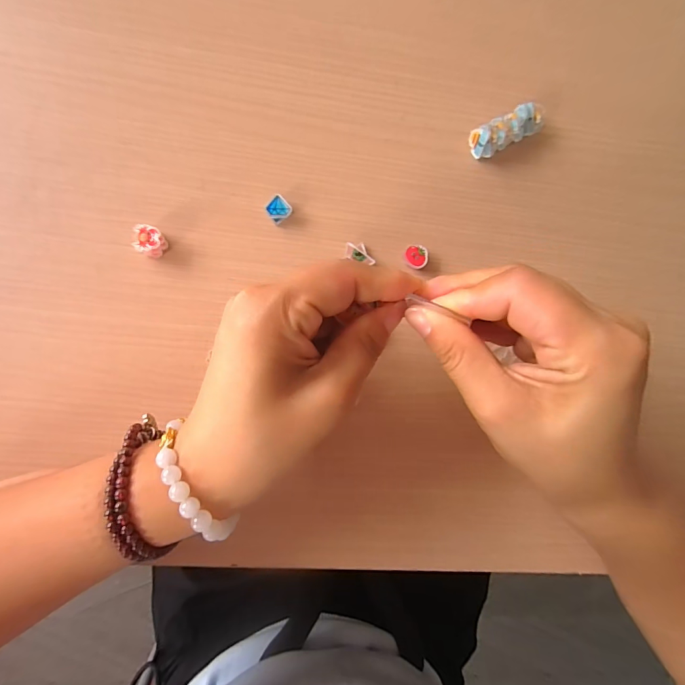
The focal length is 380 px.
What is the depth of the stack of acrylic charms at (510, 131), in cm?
23.8
